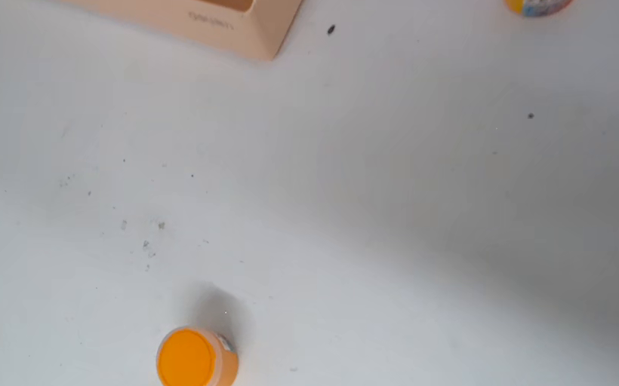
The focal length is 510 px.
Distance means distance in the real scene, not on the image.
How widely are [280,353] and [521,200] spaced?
134mm

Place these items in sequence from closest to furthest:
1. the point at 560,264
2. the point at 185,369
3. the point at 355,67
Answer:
the point at 185,369 < the point at 560,264 < the point at 355,67

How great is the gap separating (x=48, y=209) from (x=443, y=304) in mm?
251

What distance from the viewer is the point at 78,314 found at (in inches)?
11.50

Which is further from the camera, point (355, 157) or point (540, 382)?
point (355, 157)

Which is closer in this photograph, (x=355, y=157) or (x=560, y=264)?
(x=560, y=264)

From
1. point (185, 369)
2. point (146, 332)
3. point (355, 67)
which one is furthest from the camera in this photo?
point (355, 67)

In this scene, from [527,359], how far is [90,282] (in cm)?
23.9

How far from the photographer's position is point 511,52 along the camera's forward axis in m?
0.292

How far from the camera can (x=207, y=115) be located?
31.8 cm

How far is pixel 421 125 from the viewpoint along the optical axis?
28.9cm

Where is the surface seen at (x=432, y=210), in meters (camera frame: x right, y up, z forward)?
(0.058, -0.010, 0.273)

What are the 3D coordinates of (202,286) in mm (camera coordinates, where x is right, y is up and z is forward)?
(-62, -50, 283)

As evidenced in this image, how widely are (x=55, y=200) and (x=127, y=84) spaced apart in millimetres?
89

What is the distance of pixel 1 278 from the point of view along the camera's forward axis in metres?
0.312

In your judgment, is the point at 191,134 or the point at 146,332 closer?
the point at 146,332

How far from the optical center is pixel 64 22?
0.370 meters

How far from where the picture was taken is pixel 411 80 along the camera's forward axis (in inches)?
11.75

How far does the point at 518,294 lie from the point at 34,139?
31.5 cm

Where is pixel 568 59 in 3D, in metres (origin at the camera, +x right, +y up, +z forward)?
(0.119, 0.056, 0.286)

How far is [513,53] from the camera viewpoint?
29.2cm

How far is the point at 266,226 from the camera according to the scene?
0.287 metres

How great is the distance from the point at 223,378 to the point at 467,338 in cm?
11.7
